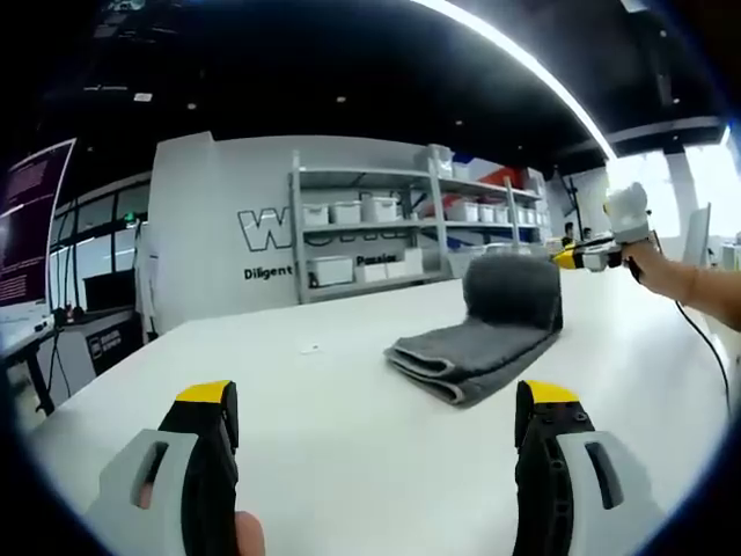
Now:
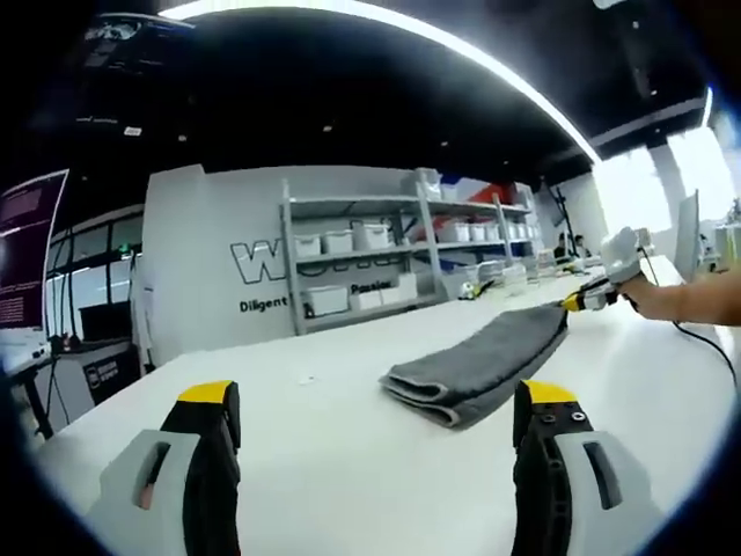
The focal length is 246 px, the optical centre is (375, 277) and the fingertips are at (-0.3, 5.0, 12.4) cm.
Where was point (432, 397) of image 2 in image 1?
[438, 373]
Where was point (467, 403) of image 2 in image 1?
[472, 381]
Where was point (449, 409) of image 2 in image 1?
[454, 386]
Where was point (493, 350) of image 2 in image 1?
[498, 331]
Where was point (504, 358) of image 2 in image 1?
[508, 340]
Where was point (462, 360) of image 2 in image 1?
[467, 338]
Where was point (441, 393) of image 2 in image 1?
[447, 369]
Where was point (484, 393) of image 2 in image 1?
[488, 373]
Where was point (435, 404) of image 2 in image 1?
[441, 380]
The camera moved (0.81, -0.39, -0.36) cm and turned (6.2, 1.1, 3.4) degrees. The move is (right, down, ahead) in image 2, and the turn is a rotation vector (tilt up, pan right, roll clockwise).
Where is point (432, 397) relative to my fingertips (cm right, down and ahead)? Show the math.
Same point in image 1: (438, 373)
Lens distortion: too large to triangulate
Depth ≈ 22.6 cm
Right of the camera ≈ 5.9 cm
Down from the camera ≈ 12.4 cm
From the fingertips = (right, down, depth) - fingertips = (5.9, 12.4, 22.6) - (-0.3, 5.0, 12.4) = (6.2, 7.4, 10.2) cm
Between the fingers? no
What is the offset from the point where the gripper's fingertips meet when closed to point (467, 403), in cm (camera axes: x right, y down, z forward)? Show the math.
Same point in image 1: (472, 381)
Lens distortion: too large to triangulate
Depth ≈ 20.8 cm
Right of the camera ≈ 9.2 cm
Down from the camera ≈ 12.5 cm
From the fingertips = (right, down, depth) - fingertips = (9.2, 12.5, 20.8) - (-0.3, 5.0, 12.4) = (9.5, 7.5, 8.4) cm
Between the fingers? no
